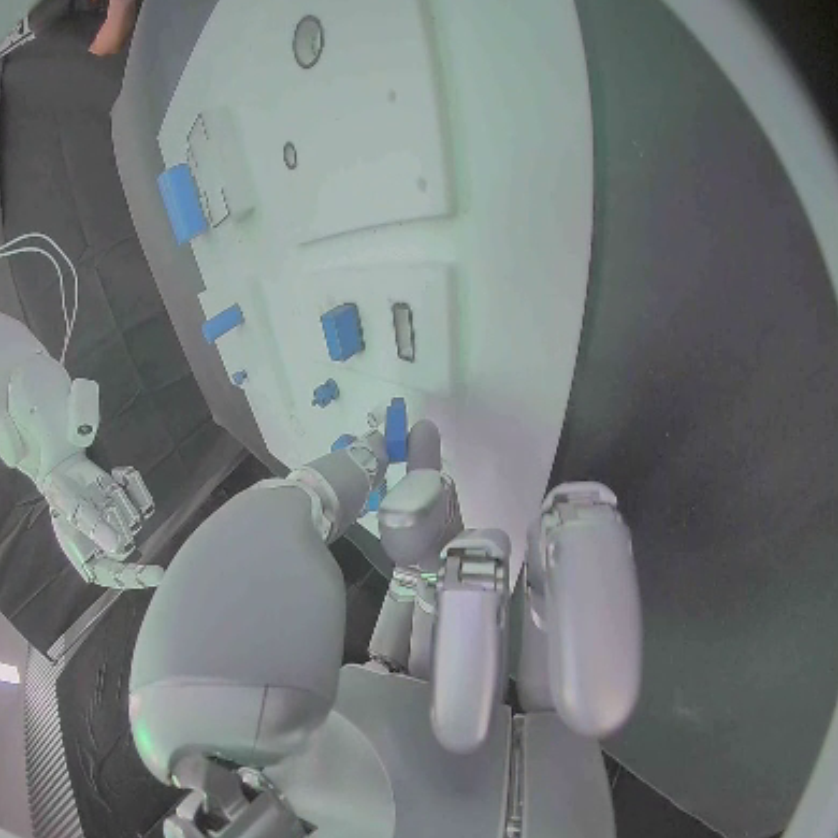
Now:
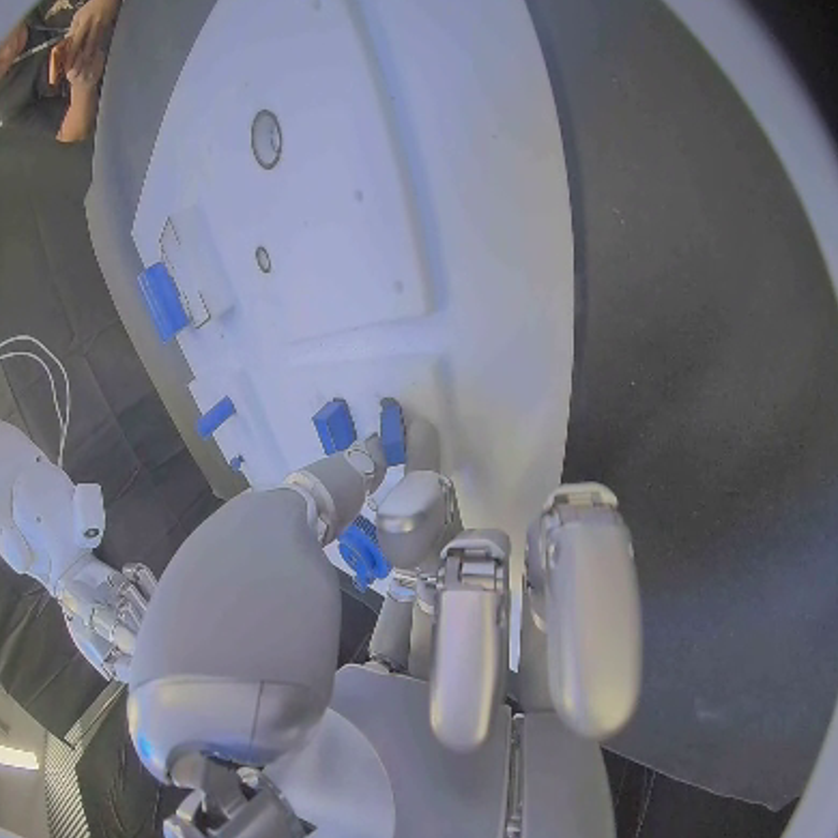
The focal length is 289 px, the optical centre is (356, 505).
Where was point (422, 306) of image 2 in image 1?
[443, 205]
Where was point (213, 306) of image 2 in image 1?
[234, 205]
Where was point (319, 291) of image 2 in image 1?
[342, 188]
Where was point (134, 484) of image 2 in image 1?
[134, 403]
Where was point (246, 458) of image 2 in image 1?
[249, 374]
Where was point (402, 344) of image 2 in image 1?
[420, 249]
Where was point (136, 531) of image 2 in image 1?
[132, 451]
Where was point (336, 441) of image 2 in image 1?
[342, 345]
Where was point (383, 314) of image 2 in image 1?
[403, 213]
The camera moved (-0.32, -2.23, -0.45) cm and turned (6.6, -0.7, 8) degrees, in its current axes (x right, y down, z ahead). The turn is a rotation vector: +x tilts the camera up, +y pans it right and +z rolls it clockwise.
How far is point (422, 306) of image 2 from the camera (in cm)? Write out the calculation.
In image 1: (443, 205)
Lens distortion: too large to triangulate
Estimated depth: about 9.5 cm
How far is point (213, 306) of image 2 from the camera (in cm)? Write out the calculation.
In image 1: (234, 205)
Lens distortion: too large to triangulate
Estimated depth: about 17.0 cm
